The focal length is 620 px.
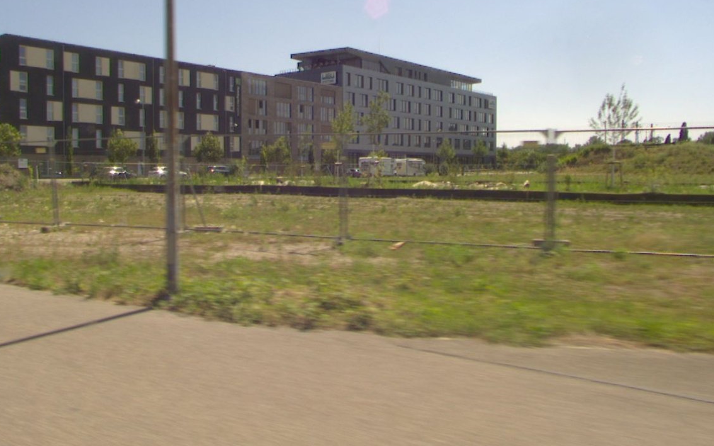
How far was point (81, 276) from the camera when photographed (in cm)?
781

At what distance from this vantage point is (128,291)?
6.73 m

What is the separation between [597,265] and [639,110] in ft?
89.9

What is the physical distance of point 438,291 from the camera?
6917 millimetres

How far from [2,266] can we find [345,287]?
481 centimetres

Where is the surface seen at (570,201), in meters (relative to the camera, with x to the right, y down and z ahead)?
(9.06, -0.92, 27.12)

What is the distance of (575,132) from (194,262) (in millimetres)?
6076

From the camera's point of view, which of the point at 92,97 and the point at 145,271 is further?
the point at 92,97

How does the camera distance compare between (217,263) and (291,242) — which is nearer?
(217,263)

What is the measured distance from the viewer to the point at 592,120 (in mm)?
34761

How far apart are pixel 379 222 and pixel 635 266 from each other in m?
8.32

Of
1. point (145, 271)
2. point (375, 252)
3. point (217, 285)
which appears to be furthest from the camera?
point (375, 252)

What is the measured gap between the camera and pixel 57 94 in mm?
72367

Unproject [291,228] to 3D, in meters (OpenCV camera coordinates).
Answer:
(-1.51, 0.11, 14.02)

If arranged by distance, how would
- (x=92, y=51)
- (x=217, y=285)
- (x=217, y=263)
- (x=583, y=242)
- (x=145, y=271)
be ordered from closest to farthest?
1. (x=217, y=285)
2. (x=145, y=271)
3. (x=217, y=263)
4. (x=583, y=242)
5. (x=92, y=51)

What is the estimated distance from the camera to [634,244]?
11.4 m

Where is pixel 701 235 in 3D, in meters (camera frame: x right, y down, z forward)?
(7.11, 0.22, 13.42)

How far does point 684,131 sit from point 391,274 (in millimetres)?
4965

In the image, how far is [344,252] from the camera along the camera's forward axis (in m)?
10.2

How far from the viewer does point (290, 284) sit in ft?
23.5

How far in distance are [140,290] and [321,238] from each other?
5574 millimetres

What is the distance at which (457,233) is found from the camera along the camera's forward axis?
13.7 m

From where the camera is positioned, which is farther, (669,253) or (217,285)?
(669,253)
